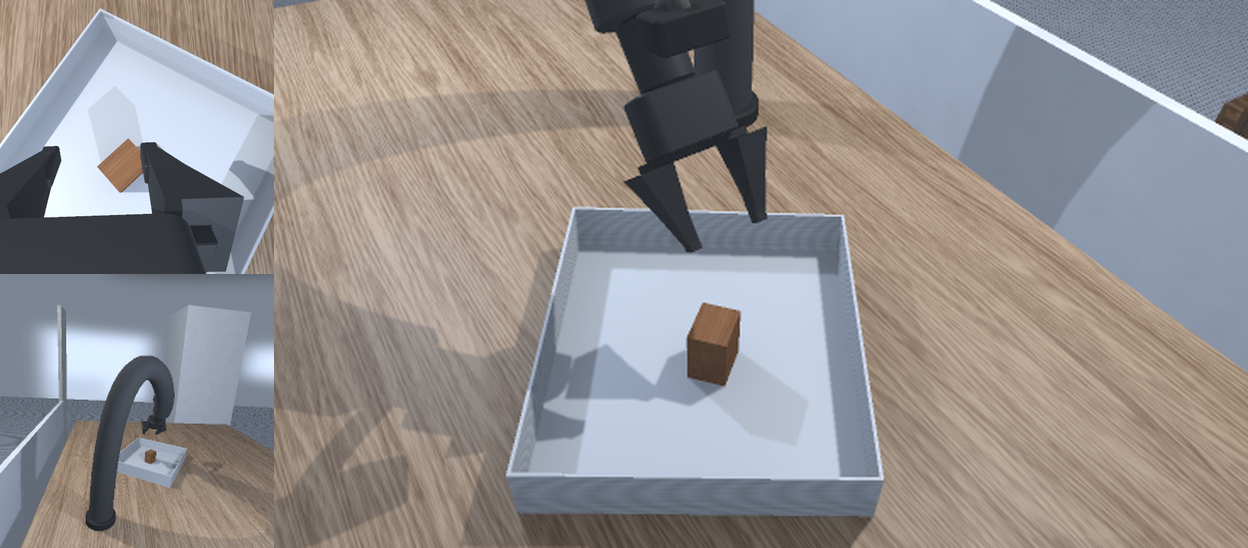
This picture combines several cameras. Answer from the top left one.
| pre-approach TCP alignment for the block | right by 0.017 m, then down by 0.058 m |
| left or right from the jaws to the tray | right |
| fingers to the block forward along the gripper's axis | 0.070 m |
